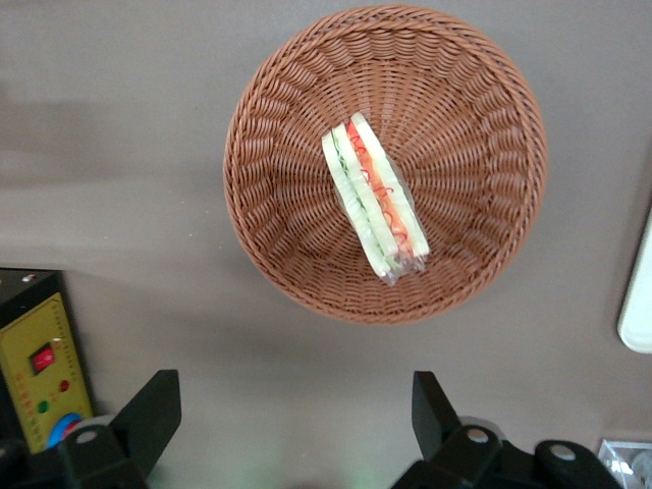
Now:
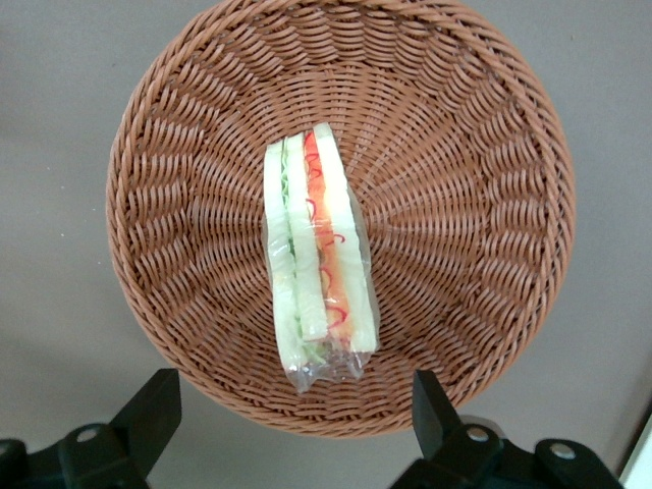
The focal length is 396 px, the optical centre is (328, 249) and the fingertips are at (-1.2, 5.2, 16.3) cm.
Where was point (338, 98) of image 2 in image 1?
[361, 90]
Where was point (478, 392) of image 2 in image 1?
[503, 269]
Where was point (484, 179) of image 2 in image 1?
[478, 119]
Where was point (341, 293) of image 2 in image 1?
[400, 223]
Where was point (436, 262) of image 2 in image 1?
[456, 186]
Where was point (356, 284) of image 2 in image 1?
[408, 216]
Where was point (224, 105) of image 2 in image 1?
[282, 116]
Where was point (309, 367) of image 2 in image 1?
[392, 271]
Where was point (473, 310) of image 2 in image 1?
[489, 213]
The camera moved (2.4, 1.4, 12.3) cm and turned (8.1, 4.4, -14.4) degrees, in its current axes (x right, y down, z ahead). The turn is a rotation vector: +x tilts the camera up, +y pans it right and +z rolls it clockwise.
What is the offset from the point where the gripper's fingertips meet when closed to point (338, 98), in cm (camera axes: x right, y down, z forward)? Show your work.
Same point in image 1: (361, 90)
Lens distortion: small
Corrected for the turn = (361, 90) rotated by (-8.1, -4.4, 14.4) degrees = (360, 161)
Disparity in y = 161 - 98 = 63 px
Pixels from centre = 161 - 249 = -88 px
Depth = (focal length * move down - pixels from centre * move ahead) / disparity = (396 * 1.4 - (-88) * 12.3) / 63 = (554.4 - (-1082.4)) / 63 = 1636.8 / 63 = 26.0 cm
Right of the camera = (x - centre x) * depth / focal length = (338 - 328) * 26.0 / 396 = 0.7 cm
Down from the camera = (y - centre y) * depth / focal length = (98 - 249) * 26.0 / 396 = -9.9 cm
From the fingertips = (right, down, depth) - fingertips = (0.7, -9.9, 26.0) - (-1.2, 5.2, 16.3) = (1.9, -15.1, 9.7) cm
Would the fingertips close on that exact spot? no
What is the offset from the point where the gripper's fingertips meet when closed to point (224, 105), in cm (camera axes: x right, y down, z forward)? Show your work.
Same point in image 1: (282, 116)
Lens distortion: small
Corrected for the turn = (282, 116) rotated by (-8.1, -4.4, 14.4) degrees = (280, 164)
Disparity in y = 164 - 105 = 59 px
Pixels from centre = 164 - 249 = -85 px
Depth = (focal length * move down - pixels from centre * move ahead) / disparity = (396 * 1.4 - (-85) * 12.3) / 59 = (554.4 - (-1045.5)) / 59 = 1599.9 / 59 = 27.1 cm
Right of the camera = (x - centre x) * depth / focal length = (224 - 328) * 27.1 / 396 = -7.1 cm
Down from the camera = (y - centre y) * depth / focal length = (105 - 249) * 27.1 / 396 = -9.9 cm
From the fingertips = (right, down, depth) - fingertips = (-7.1, -9.9, 27.1) - (-1.2, 5.2, 16.3) = (-5.9, -15.1, 10.8) cm
Would the fingertips close on that exact spot? no
